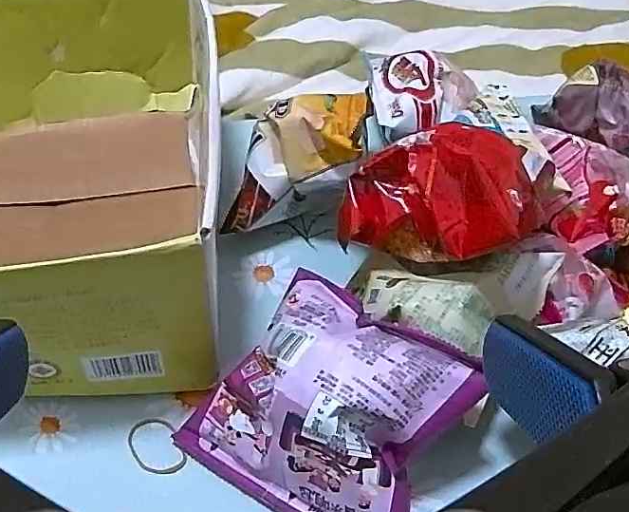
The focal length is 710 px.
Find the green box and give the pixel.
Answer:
(40, 168)

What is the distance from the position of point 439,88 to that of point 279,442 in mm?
286

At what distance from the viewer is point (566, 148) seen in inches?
17.65

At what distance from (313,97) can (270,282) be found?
127 millimetres

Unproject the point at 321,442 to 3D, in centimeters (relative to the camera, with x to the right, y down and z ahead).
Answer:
(0.4, 8.4, 31.3)

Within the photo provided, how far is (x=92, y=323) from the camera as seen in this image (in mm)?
332

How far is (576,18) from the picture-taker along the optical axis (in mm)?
1026

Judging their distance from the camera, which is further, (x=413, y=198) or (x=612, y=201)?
(x=612, y=201)

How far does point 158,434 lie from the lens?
37.8 centimetres

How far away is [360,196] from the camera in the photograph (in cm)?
37.4

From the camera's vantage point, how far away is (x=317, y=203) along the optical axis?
1.557ft

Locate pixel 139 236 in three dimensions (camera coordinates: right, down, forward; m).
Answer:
(-0.120, -0.013, 0.479)

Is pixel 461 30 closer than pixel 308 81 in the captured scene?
No

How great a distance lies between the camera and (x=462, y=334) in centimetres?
35.4

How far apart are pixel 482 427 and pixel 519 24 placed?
81.8cm

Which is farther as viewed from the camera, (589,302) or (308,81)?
(308,81)

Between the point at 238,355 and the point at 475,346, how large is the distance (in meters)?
0.142

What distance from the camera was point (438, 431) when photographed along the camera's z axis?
0.326m
